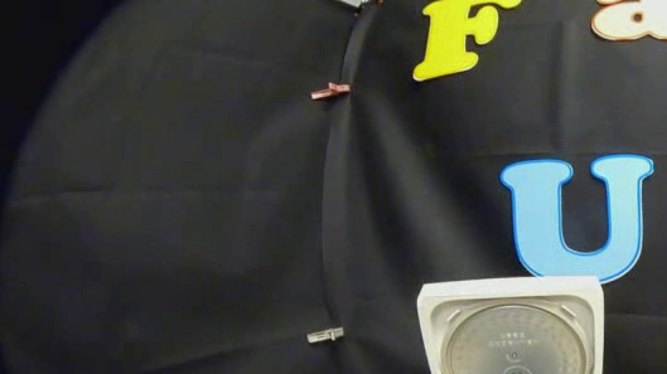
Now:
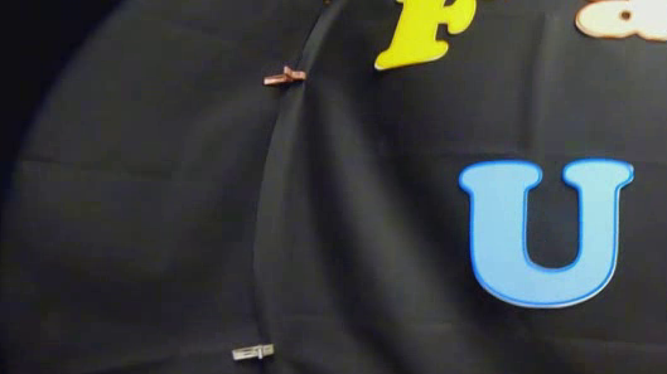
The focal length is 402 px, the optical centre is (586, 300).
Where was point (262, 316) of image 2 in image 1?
[332, 303]
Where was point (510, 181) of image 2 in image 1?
[544, 178]
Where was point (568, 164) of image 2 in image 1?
[595, 160]
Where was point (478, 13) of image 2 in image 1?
[501, 23]
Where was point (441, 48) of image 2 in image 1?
[472, 58]
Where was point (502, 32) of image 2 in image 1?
[525, 39]
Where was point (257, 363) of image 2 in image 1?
[330, 344]
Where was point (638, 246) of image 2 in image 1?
[661, 231]
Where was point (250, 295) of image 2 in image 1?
[320, 286]
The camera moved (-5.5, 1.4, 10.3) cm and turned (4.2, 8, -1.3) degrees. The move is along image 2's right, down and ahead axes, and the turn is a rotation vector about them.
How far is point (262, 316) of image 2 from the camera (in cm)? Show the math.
Same point in image 1: (332, 303)
Lens distortion: too large to triangulate
Depth by eye ~ 71.3 cm
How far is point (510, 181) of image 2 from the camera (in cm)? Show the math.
Same point in image 1: (544, 178)
Lens distortion: too large to triangulate
Depth by eye ~ 73.6 cm
